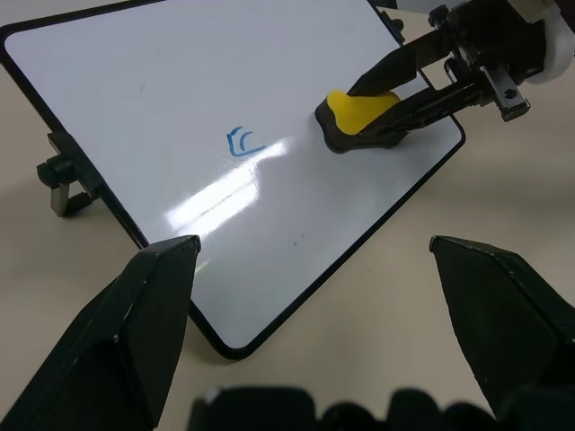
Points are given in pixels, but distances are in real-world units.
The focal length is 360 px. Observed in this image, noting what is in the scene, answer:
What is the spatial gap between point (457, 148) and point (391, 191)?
0.097 m

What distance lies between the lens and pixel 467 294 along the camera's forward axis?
0.085 meters

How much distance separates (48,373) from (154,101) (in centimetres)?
16.6

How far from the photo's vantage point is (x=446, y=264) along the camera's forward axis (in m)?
0.097

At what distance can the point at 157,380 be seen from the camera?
7.1 cm

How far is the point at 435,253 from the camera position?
0.345 ft

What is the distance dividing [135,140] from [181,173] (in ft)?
0.093

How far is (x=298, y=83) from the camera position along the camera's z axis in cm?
24.3

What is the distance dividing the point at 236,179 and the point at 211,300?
2.69 inches

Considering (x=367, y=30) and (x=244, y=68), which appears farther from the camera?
(x=367, y=30)

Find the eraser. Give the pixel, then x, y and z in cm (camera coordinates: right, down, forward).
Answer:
[359, 111], at (4.8, -7.1, 23.2)

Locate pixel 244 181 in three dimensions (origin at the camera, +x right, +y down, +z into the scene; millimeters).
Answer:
(-24, -21, 202)

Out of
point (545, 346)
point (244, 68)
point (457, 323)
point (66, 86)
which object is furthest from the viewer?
point (244, 68)

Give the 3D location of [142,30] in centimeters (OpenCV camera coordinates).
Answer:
(-8.2, -10.8, 20.0)

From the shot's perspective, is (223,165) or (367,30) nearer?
(223,165)

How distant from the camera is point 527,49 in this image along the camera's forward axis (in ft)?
0.645

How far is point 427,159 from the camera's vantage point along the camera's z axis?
0.280 m

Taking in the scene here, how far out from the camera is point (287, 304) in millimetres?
192
